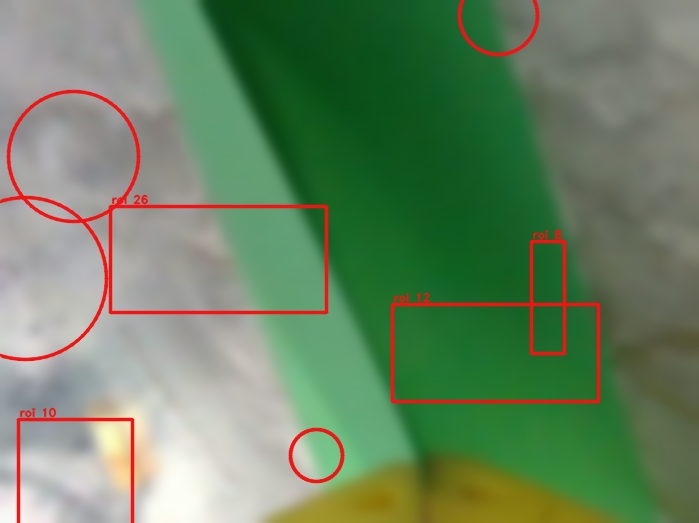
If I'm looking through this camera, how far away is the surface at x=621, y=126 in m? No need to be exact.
0.07
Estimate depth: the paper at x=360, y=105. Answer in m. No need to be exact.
0.11
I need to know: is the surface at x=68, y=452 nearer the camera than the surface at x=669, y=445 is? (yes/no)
No.
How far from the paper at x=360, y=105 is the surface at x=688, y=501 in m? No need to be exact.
0.07
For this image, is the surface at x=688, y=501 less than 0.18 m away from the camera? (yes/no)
Yes.
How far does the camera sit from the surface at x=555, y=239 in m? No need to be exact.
0.09
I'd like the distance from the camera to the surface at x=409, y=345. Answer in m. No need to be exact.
0.13
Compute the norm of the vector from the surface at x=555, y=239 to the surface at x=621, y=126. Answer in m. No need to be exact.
0.02
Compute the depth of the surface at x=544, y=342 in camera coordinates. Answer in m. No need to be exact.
0.10
